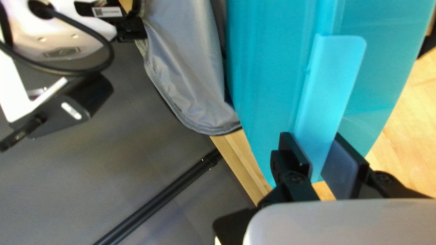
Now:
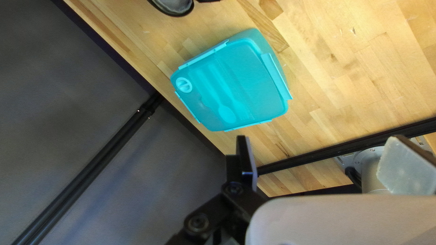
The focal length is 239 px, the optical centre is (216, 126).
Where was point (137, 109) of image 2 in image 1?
[202, 158]
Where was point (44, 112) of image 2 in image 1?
[124, 148]
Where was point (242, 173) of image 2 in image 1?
on the gripper
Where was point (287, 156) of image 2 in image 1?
out of view
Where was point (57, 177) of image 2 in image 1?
[117, 210]
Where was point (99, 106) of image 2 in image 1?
[168, 149]
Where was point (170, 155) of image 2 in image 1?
[220, 211]
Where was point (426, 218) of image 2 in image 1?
on the gripper
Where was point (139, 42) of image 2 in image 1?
hidden
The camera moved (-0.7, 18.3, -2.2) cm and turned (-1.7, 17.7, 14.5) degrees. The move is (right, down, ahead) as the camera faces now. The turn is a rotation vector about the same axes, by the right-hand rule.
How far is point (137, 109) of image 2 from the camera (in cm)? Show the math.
Same point in image 1: (202, 158)
Lens distortion: small
Without the rotation = (202, 158) rotated by (1.7, -17.7, -14.5) degrees = (133, 165)
Shift in y = 165 - 109 = 56 px
Pixels from centre = 165 - 126 = 39 px
Depth = (focal length × move down - pixels from centre × move ahead) / shift = (239 × 18.3 - 39 × (-2.2)) / 56 = (4373.7 - (-85.8)) / 56 = 4459.5 / 56 = 79.6 cm
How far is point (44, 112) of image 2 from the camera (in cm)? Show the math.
Same point in image 1: (124, 148)
Lens distortion: small
Without the rotation = (124, 148) rotated by (1.7, -17.7, -14.5) degrees = (36, 181)
Shift in y = 181 - 112 = 69 px
Pixels from centre = 181 - 126 = 55 px
Depth = (focal length × move down - pixels from centre × move ahead) / shift = (239 × 18.3 - 55 × (-2.2)) / 69 = (4373.7 - (-121)) / 69 = 4494.7 / 69 = 65.1 cm
